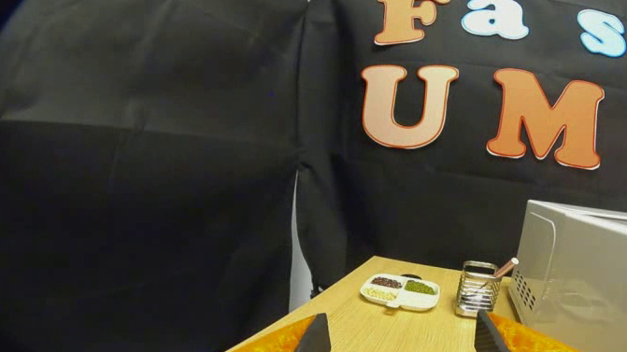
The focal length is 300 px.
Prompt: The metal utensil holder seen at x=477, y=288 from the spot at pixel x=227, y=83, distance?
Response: 80.9 cm

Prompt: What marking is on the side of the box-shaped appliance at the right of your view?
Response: It has a patch of small dark holes, like vents.

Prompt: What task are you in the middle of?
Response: Unclear; perhaps a food preparation task

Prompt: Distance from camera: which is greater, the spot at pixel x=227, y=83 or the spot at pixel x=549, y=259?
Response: the spot at pixel x=227, y=83

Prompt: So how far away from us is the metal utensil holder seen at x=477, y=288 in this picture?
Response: 44.9 cm

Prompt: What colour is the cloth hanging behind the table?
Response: The cloth is black.

